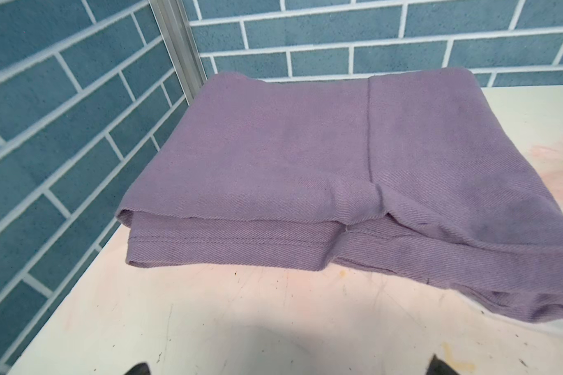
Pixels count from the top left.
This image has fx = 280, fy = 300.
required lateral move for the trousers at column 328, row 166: right
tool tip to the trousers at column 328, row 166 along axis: 0.171 meters
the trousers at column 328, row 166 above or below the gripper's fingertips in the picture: above
